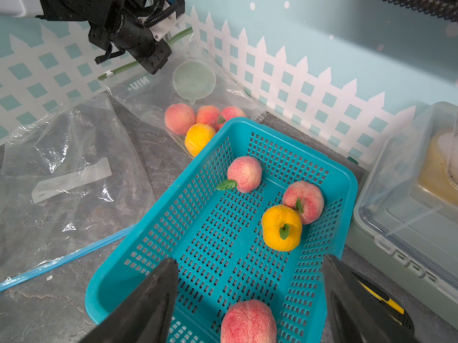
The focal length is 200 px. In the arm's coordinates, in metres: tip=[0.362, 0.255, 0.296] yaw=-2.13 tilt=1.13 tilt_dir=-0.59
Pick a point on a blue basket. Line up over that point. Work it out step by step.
Blue basket: at (199, 227)
Where the gripper would land: (236, 308)
Offset right in the picture ≈ -0.077 m
Offset up in the picture ≈ 0.123 m
Picture right, in the arm's axes = (cos(yaw), sin(yaw)) = (cos(-2.13), sin(-2.13)) = (-0.531, -0.848)
Picture up, in the arm's axes = (-sin(yaw), cos(yaw)) = (0.848, -0.531)
Move = offset right × picture right + offset up × picture up = -0.077 × (-0.531, -0.848) + 0.123 × (0.848, -0.531) = (0.145, 0.000) m
Target = tip + move = (0.362, 0.255) + (0.145, 0.000) = (0.507, 0.255) m
Length of the move = √(0.145² + 0.000²) = 0.145 m
Lined up before moving (within 0.02 m)? 0.145 ≥ 0.02, so no
